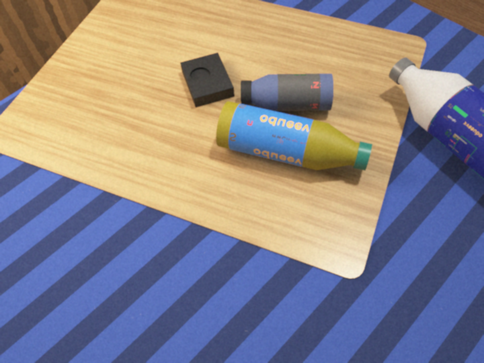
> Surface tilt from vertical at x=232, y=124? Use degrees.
58°.
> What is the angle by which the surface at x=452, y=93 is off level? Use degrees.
20°.
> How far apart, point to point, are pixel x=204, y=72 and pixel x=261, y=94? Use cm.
9.6 centimeters.
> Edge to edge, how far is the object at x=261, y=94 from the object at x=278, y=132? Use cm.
1.5 centimeters.
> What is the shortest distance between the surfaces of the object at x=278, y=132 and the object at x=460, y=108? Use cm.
6.9 centimeters.
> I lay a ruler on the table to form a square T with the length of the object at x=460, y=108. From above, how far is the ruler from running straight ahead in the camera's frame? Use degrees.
55°.
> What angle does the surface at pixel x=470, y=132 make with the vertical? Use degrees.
38°.
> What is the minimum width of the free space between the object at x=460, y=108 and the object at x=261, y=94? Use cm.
7.0 centimeters.
